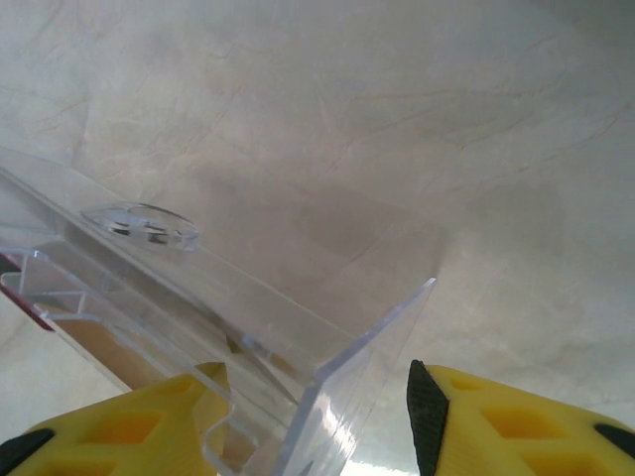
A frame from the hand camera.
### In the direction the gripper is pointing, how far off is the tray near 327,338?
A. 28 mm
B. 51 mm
B.

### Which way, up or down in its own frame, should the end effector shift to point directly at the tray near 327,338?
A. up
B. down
B.

